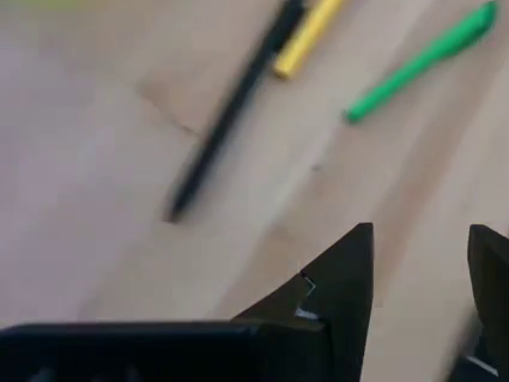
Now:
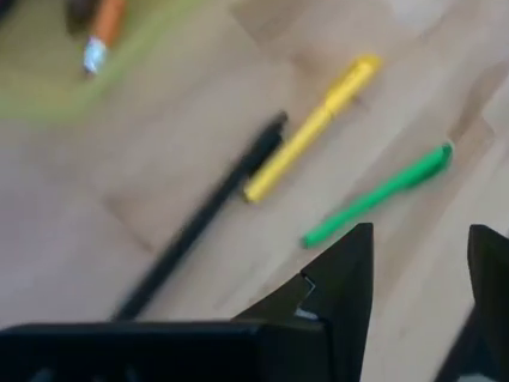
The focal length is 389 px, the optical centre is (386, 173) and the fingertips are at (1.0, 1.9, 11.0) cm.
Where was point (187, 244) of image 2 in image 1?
[224, 129]
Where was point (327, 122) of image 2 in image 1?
out of view
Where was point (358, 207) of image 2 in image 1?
[399, 80]
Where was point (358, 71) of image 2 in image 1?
out of view
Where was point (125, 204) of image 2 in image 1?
[157, 89]
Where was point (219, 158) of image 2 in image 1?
[243, 35]
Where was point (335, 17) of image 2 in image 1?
out of view
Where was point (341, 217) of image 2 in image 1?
[383, 90]
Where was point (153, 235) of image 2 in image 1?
[192, 118]
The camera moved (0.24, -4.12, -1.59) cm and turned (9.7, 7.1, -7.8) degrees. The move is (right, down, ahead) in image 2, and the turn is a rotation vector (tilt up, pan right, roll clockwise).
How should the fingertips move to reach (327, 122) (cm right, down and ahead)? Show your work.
Match in image 1: out of view, so can't triangulate
Estimated depth ≈ 25.4 cm
Right of the camera = (x − centre x) × depth ÷ focal length = (327 − 386) × 25.4 ÷ 389 = -3.9 cm
Down from the camera = (y − centre y) × depth ÷ focal length = (122 − 173) × 25.4 ÷ 389 = -3.3 cm
Offset = (right, down, depth) − fingertips = (-3.9, -3.3, 25.4) − (1.0, 1.9, 11.0) = (-4.9, -5.2, 14.4) cm
Between the fingers? no
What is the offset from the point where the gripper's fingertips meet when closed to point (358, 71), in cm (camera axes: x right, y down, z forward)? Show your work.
Match in image 1: out of view, so can't triangulate
Estimated depth ≈ 26.9 cm
Right of the camera = (x − centre x) × depth ÷ focal length = (358 − 386) × 26.9 ÷ 389 = -1.9 cm
Down from the camera = (y − centre y) × depth ÷ focal length = (71 − 173) × 26.9 ÷ 389 = -7.1 cm
Offset = (right, down, depth) − fingertips = (-1.9, -7.1, 26.9) − (1.0, 1.9, 11.0) = (-2.9, -9.0, 15.9) cm
Between the fingers? no
